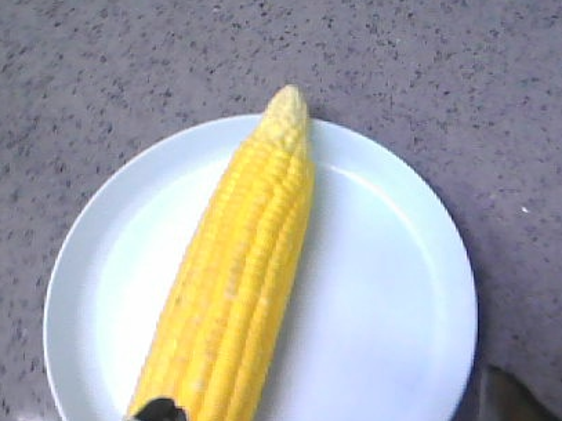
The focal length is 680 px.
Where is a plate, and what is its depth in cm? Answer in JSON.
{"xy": [373, 362], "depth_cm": 29.9}
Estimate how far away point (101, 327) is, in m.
0.304
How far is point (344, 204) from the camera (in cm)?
31.6
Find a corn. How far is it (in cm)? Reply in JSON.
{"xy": [210, 355], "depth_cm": 25.2}
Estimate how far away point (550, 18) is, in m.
0.340
